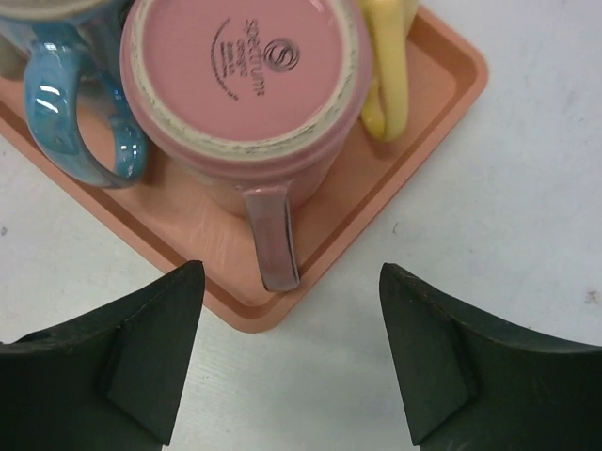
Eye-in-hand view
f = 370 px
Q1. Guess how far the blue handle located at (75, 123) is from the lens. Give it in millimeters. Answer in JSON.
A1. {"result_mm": 144}

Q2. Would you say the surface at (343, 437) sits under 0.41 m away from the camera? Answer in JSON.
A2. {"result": true}

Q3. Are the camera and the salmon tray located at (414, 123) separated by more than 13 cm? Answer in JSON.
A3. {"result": true}

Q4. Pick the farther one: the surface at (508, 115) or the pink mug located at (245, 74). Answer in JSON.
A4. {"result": "surface at (508, 115)"}

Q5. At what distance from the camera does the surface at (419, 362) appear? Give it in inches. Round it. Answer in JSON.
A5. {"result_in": 4}

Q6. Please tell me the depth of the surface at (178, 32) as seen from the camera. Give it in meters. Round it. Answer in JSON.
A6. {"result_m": 0.12}

